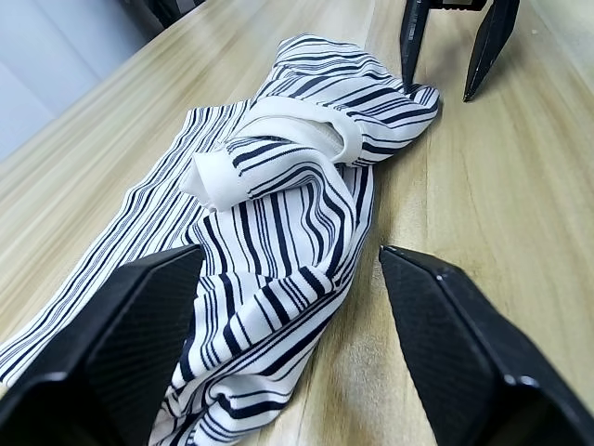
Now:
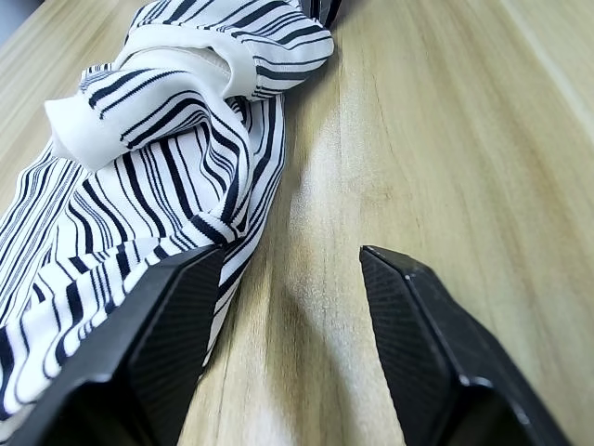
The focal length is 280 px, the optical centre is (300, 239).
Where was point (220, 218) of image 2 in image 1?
[325, 274]
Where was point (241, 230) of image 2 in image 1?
[337, 285]
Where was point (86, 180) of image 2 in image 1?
[207, 217]
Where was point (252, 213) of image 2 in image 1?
[345, 269]
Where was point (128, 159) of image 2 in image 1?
[243, 205]
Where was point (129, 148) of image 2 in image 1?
[250, 198]
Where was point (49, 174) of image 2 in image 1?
[152, 194]
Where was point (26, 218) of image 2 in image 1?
[129, 229]
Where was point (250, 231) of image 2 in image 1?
[341, 286]
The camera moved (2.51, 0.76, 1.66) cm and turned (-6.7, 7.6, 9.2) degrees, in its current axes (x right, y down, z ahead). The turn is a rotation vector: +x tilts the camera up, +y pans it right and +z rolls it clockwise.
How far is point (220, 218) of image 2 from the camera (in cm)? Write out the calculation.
Match in image 1: (325, 274)
Lens distortion: small
With the camera's turn undone = (325, 274) rotated by (6.7, -7.6, -9.2) degrees = (290, 240)
Shift in x = 290 - 220 = 70 px
Pixels from centre = 290 - 300 = -10 px
Depth = (focal length × move right - pixels from centre × move ahead) / shift = (280 × 2.51 - (-10) × 1.66) / 70 = (702.8 - (-16.6)) / 70 = 719.4 / 70 = 10.3 cm
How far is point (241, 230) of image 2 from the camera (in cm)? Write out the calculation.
Match in image 1: (337, 285)
Lens distortion: small
With the camera's turn undone = (337, 285) rotated by (6.7, -7.6, -9.2) degrees = (304, 248)
Shift in x = 304 - 241 = 63 px
Pixels from centre = 304 - 300 = 4 px
Depth = (focal length × move right - pixels from centre × move ahead) / shift = (280 × 2.51 - 4 × 1.66) / 63 = (702.8 - 6.64) / 63 = 696.16 / 63 = 11.1 cm
